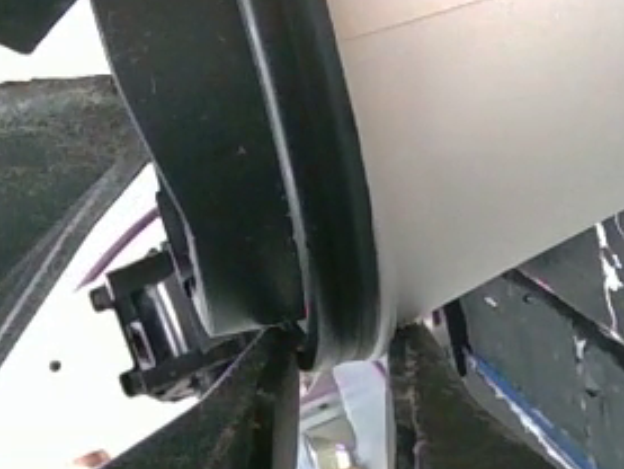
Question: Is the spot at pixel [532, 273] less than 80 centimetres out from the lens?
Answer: yes

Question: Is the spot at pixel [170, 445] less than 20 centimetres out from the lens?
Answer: yes

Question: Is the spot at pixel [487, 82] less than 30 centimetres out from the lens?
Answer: yes

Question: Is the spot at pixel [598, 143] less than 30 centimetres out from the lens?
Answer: yes

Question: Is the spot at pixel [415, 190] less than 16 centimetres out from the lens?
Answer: yes

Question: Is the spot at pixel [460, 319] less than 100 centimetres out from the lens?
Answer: yes

